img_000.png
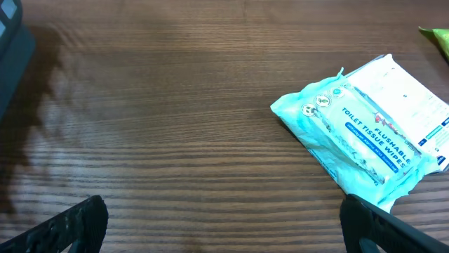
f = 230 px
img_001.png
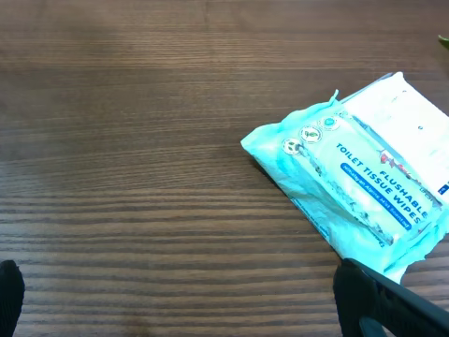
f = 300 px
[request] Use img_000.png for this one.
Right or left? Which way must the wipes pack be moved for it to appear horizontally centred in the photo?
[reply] left
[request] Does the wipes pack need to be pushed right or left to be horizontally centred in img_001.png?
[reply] left
